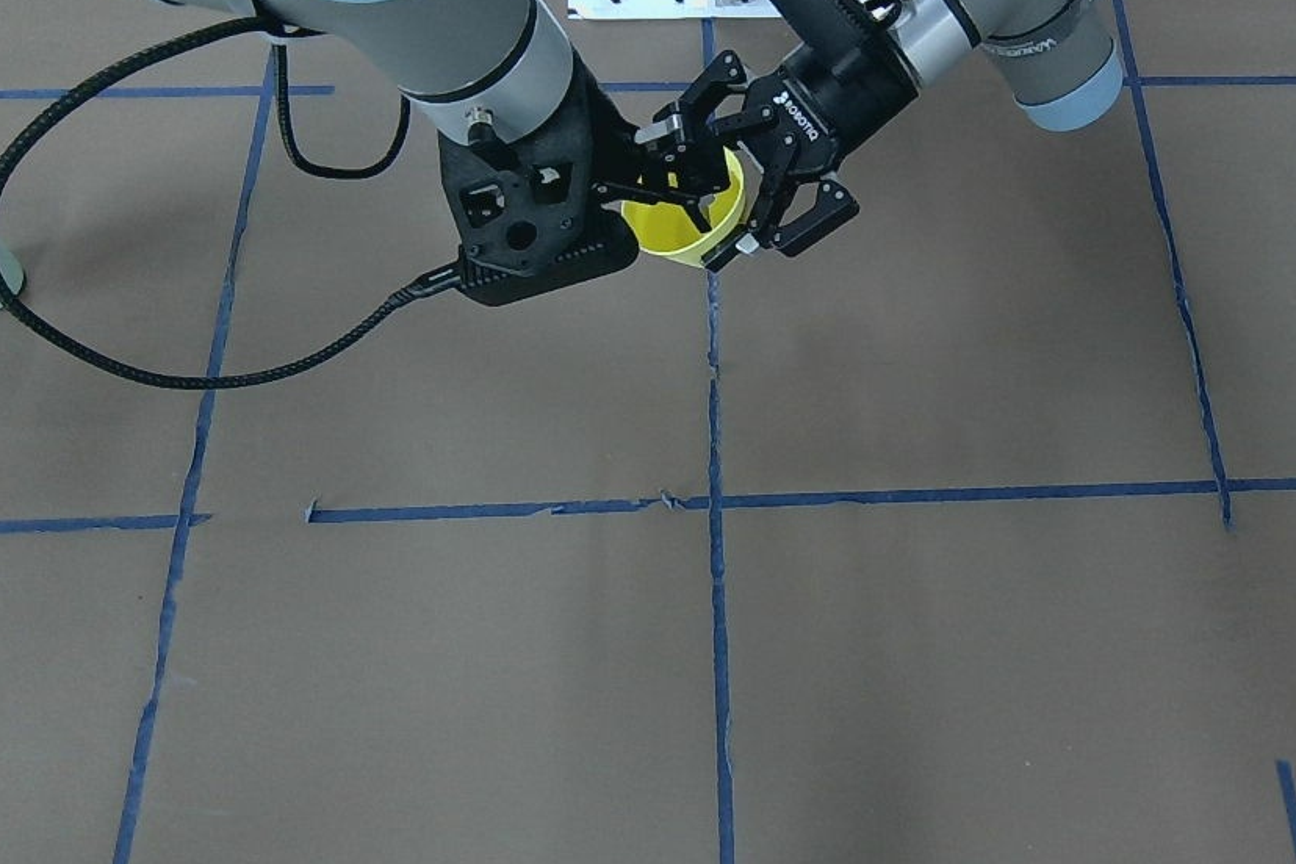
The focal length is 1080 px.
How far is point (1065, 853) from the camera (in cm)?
74.5
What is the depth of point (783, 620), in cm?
80.3
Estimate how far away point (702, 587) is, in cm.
81.0
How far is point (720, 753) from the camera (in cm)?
75.9
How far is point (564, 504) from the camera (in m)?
0.828
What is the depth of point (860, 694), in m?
0.781
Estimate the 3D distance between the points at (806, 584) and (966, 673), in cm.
13.3
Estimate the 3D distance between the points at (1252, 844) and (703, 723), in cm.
38.9
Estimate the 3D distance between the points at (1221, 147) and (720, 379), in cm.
51.7
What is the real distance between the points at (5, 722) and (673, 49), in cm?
74.6
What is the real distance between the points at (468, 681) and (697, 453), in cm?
23.5
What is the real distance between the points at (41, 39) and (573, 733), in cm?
79.9
